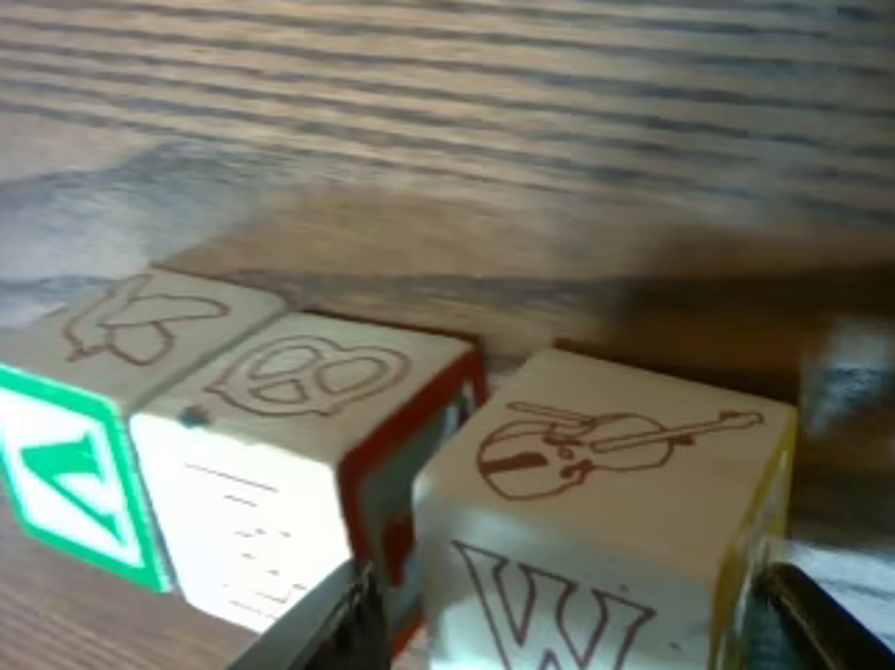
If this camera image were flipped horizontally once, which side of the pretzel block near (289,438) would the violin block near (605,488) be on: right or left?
left
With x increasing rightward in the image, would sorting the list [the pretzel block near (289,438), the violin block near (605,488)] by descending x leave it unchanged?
no
